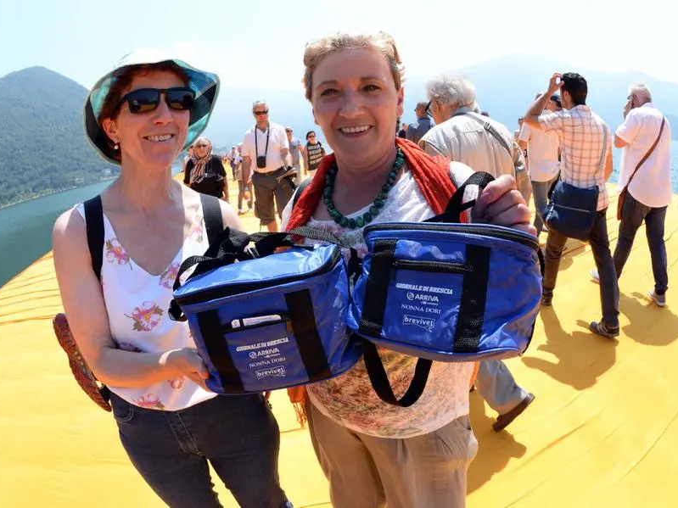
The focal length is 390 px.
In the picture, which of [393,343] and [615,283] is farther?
[615,283]

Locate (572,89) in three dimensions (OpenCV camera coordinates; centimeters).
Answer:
(179, -126, 308)

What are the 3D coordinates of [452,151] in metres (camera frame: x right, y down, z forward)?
(0.72, -0.65, 2.52)

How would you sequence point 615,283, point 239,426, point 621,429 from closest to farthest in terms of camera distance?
point 239,426 < point 621,429 < point 615,283

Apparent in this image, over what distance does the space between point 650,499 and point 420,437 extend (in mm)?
1827

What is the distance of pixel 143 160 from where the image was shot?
3.94 feet

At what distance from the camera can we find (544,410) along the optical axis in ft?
8.84

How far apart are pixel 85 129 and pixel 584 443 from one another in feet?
9.94

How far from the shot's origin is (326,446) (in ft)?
4.26

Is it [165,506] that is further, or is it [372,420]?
[165,506]

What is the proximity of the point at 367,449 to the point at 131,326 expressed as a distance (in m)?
0.82

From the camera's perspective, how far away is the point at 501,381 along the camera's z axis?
2.38m

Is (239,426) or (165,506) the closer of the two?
(239,426)

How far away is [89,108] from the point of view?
1.30 m

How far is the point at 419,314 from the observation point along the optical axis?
0.86 meters

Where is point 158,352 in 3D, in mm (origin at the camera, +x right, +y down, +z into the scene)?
(-540, 294, 1166)

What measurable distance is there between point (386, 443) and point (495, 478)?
4.84 feet

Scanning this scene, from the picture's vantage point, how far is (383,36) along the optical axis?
1092 mm

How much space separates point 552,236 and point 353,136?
318 cm

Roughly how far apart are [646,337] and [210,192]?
15.2 ft

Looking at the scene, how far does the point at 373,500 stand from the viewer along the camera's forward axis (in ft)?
4.30

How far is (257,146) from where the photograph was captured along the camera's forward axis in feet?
19.2

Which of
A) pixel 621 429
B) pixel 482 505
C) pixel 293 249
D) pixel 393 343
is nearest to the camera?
pixel 393 343
